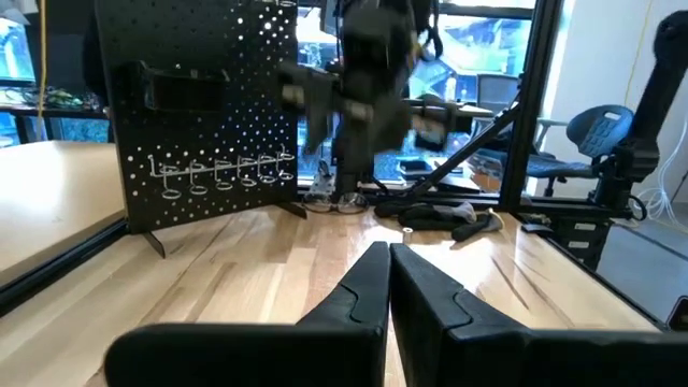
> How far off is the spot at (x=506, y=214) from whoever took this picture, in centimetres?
Approx. 75.6 centimetres
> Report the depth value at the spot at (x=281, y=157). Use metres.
Approx. 0.633 metres
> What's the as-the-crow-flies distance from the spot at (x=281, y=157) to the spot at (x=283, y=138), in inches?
Approx. 1.4 inches
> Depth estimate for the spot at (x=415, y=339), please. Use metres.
Approx. 0.072 metres
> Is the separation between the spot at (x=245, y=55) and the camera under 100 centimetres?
Yes
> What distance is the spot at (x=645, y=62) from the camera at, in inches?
Approx. 106.0 inches
